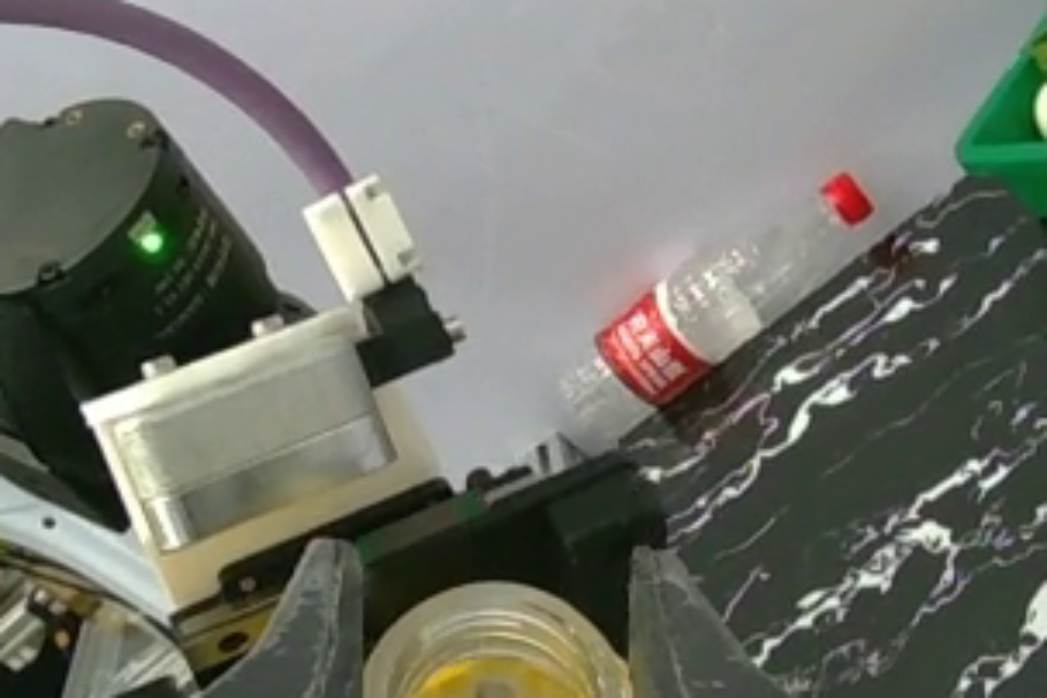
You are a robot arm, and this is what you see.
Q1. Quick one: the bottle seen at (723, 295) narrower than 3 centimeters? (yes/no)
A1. no

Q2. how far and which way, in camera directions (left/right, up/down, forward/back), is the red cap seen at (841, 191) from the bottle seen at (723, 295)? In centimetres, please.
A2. right by 6.9 centimeters; up by 6.1 centimeters; back by 2.4 centimeters

